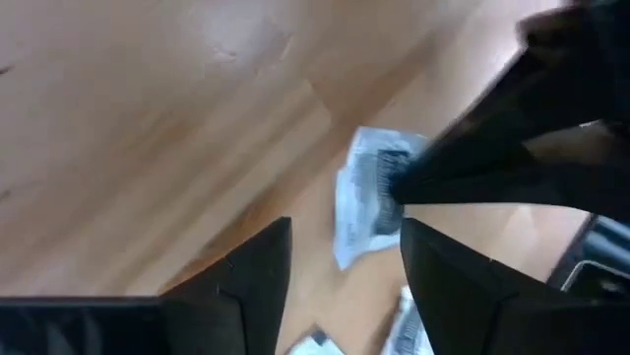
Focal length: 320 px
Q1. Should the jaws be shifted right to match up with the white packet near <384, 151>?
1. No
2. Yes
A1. 2

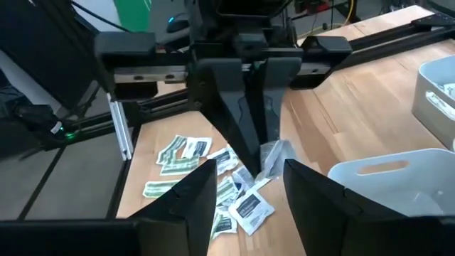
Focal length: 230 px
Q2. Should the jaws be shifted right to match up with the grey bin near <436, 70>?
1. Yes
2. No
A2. 1

